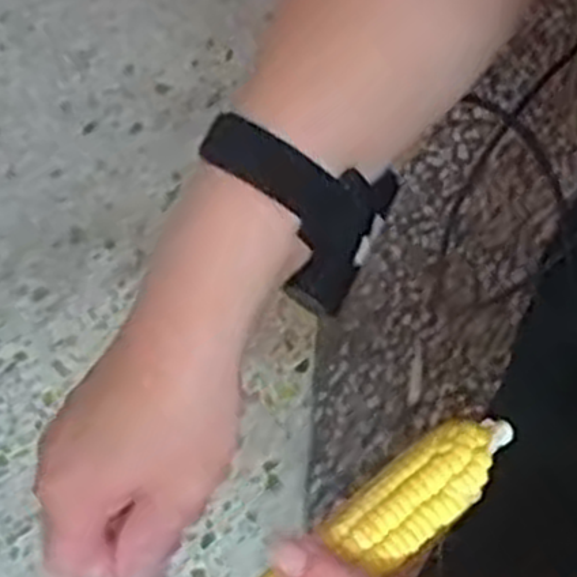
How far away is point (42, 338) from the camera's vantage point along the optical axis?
119.8 cm

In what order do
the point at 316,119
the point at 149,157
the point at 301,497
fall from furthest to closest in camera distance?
the point at 149,157
the point at 301,497
the point at 316,119

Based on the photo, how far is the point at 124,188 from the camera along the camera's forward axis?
49.23 inches

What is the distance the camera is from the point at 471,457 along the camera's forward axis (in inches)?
16.98

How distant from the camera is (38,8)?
1343 millimetres

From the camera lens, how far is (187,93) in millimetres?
1277

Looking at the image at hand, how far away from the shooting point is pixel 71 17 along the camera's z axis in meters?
1.33

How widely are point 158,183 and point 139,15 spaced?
0.753 ft

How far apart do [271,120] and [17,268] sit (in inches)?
34.92

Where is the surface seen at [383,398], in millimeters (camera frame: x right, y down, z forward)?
(101, 117, 1129)

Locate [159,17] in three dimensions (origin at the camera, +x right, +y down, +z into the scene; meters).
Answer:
(-0.153, -0.330, 1.321)

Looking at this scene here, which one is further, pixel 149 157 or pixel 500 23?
pixel 149 157

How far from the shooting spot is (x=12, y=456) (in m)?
1.18

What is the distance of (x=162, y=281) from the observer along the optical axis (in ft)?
1.38

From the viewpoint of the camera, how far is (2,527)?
115.8cm

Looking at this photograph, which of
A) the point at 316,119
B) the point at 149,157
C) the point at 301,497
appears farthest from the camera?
the point at 149,157

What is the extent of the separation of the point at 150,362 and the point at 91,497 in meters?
0.06

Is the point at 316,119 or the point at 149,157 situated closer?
the point at 316,119

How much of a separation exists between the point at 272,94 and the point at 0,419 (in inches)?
34.00

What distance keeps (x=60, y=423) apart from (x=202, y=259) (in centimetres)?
8.7

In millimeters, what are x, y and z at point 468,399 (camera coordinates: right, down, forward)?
(190, 117, 1106)

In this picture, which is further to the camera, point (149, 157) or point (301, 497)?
point (149, 157)
